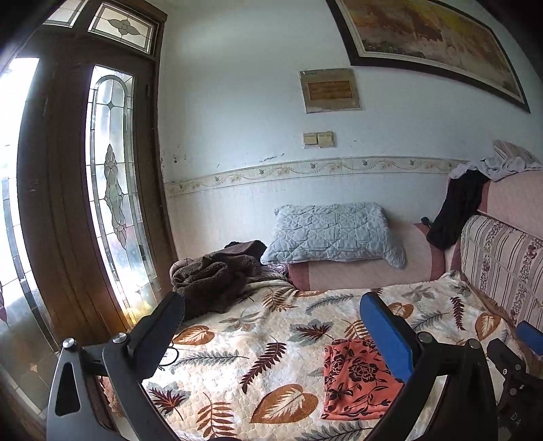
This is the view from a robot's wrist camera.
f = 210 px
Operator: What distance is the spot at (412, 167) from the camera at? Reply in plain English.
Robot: The range from the camera to the spot at (412, 167) is 37.9 in.
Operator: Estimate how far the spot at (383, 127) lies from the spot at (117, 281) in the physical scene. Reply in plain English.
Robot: The Euclidean distance from the spot at (117, 281) to the spot at (383, 127) measures 68.2 in.
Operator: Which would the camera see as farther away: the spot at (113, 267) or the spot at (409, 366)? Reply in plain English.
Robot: Of the spot at (113, 267) and the spot at (409, 366), the camera is farther from the spot at (113, 267).
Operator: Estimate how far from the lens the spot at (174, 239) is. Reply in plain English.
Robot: The z-distance from the camera to the spot at (174, 239) is 55.5 in.
